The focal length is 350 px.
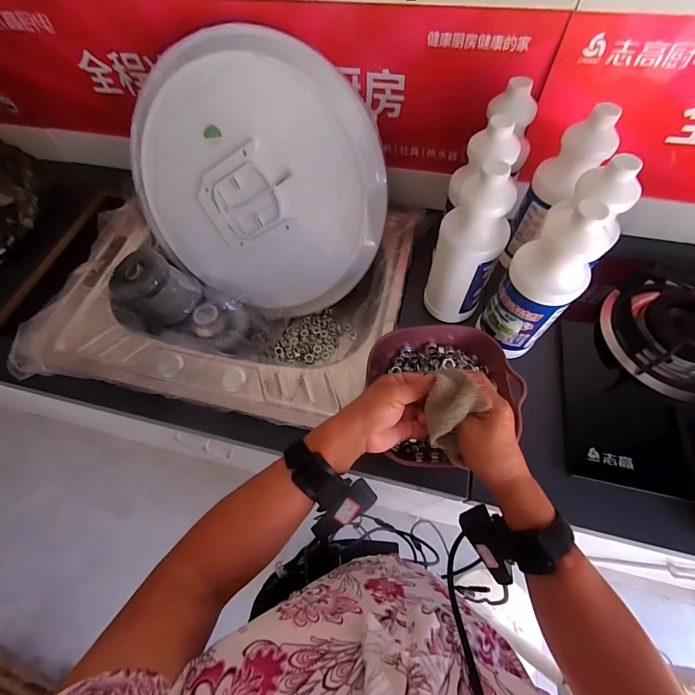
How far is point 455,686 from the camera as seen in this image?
0.724ft

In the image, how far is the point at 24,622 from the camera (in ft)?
3.488

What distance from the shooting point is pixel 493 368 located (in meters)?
0.454

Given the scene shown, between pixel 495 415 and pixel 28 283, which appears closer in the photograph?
pixel 495 415

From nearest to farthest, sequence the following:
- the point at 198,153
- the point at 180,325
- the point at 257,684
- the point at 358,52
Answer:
1. the point at 257,684
2. the point at 358,52
3. the point at 198,153
4. the point at 180,325

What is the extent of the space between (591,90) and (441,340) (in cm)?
38.5

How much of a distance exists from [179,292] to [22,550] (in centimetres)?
120.9

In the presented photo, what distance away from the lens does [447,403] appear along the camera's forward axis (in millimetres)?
356

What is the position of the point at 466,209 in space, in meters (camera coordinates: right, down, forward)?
(0.137, -0.159, 0.398)

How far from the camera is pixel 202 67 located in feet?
1.604

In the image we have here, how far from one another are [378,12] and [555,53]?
235 millimetres

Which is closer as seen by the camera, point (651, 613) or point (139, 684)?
point (139, 684)

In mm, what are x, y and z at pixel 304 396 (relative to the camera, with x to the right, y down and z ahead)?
(-62, 71, 498)

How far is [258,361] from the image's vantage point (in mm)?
540

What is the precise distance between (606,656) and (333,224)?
22.84 inches

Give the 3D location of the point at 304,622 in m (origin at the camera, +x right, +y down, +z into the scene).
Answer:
(-0.031, 0.198, 0.249)

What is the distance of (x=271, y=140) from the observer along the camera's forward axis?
521 mm

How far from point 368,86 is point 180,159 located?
31.8 cm

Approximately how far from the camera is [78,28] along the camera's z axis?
0.534 metres

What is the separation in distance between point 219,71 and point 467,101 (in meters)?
0.359

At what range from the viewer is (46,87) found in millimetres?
647

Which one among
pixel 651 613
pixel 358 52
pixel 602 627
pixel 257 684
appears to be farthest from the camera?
pixel 651 613
